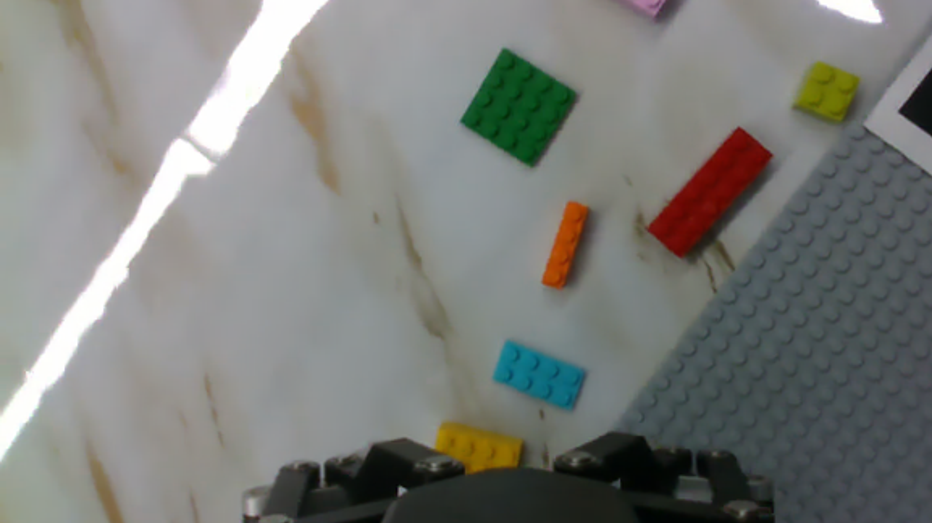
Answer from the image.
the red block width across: 1.6 cm
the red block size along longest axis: 4.8 cm
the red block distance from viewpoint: 25.5 cm
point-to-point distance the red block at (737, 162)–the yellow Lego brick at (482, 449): 13.9 cm
